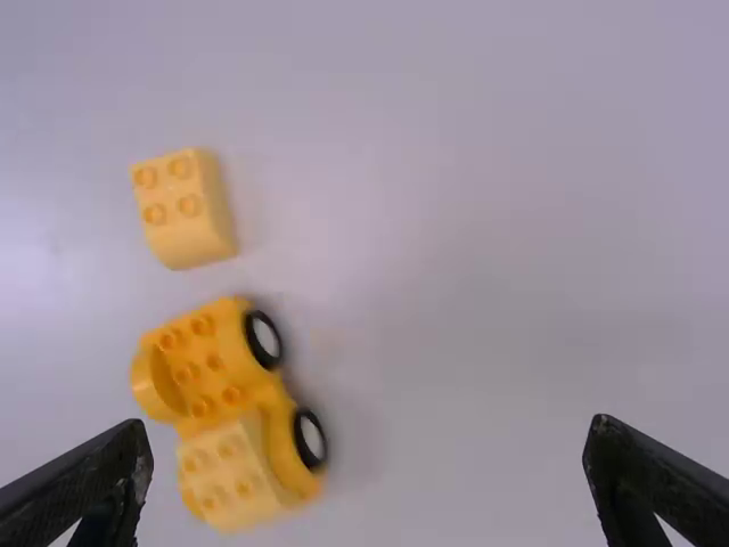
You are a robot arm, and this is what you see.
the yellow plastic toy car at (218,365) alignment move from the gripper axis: Left by 0.063 m, down by 0.042 m
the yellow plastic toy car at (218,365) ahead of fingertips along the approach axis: 0.083 m
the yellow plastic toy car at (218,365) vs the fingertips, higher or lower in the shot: Higher
